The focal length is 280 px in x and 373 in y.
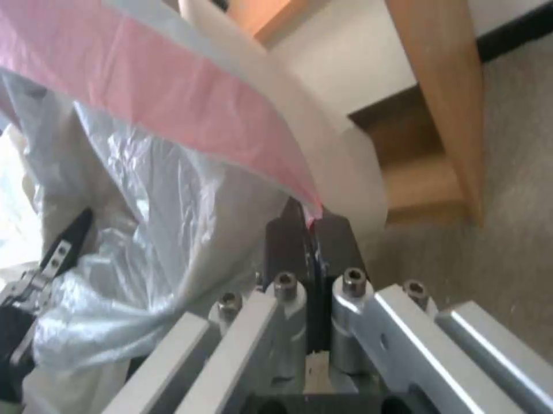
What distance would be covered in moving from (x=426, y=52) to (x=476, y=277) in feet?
1.072

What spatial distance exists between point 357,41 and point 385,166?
0.350 metres

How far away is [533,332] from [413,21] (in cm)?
39.6

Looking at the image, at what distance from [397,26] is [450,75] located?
0.168m

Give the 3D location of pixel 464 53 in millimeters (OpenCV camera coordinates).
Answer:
(352, -218, 519)

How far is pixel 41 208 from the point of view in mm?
267

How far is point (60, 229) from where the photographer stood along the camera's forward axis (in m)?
0.274

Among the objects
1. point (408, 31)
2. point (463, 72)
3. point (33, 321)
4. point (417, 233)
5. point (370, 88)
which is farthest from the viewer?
point (417, 233)

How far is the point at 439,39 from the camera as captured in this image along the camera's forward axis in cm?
41.4

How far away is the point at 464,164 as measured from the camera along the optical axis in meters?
0.457

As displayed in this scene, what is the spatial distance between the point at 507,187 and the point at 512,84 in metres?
0.201

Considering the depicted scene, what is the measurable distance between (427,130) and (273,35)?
0.427 m

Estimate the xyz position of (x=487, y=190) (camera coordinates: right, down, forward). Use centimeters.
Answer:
(41.0, -2.6, 53.9)

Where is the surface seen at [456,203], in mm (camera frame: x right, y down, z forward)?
(341, -6, 525)

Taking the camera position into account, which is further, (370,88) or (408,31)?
(370,88)

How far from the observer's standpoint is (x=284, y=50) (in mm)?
396

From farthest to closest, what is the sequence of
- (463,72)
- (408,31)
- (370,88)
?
(463,72) → (370,88) → (408,31)

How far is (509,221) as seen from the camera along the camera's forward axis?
1.621 ft

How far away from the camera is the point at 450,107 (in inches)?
16.53

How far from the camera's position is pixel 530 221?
0.473 metres

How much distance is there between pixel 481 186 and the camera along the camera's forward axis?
1.742ft

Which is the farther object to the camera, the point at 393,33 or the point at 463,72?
the point at 463,72

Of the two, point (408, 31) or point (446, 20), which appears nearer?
point (408, 31)
